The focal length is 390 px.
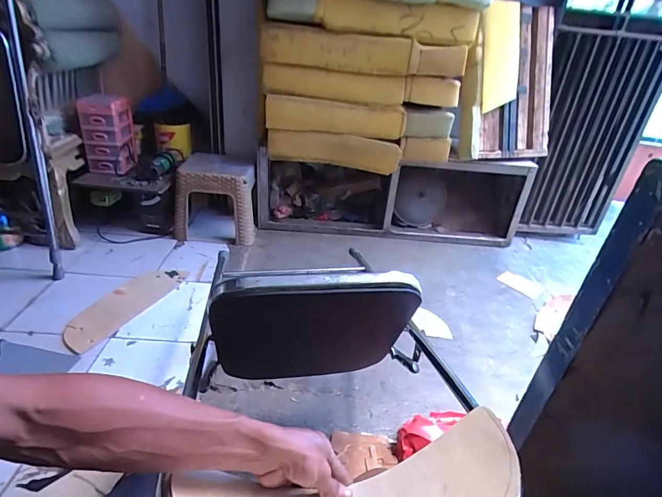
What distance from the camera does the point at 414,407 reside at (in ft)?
3.24

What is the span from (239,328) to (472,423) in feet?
1.33

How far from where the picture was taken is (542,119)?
67.13 inches

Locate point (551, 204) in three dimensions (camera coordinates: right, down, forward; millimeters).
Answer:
(1260, -253, 2201)

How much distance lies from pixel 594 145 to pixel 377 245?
1.38m

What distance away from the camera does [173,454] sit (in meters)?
0.38

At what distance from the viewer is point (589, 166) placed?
2.12m

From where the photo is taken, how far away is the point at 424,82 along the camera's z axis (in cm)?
150.6

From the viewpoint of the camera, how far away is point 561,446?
2.052ft

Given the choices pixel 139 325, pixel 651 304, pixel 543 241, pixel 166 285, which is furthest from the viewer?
pixel 543 241

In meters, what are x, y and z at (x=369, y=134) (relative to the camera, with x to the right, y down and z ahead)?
(0.155, -0.451, 1.528)

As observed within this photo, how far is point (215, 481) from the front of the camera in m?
0.44

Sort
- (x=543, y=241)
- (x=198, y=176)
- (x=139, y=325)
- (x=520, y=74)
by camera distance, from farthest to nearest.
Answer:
(x=543, y=241) → (x=520, y=74) → (x=198, y=176) → (x=139, y=325)

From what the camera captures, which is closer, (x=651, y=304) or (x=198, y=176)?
(x=651, y=304)

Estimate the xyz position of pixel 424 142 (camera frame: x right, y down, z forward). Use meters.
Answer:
(0.387, -0.439, 1.588)

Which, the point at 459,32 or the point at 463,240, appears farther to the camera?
the point at 463,240

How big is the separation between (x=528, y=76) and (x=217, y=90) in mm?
1320

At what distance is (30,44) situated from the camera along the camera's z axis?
1041 mm

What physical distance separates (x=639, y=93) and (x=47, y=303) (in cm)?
274.4

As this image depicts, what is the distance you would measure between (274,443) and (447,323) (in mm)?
984

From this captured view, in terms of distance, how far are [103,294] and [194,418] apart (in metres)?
1.03

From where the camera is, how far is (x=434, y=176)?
171.6 centimetres

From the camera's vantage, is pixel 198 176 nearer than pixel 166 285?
No
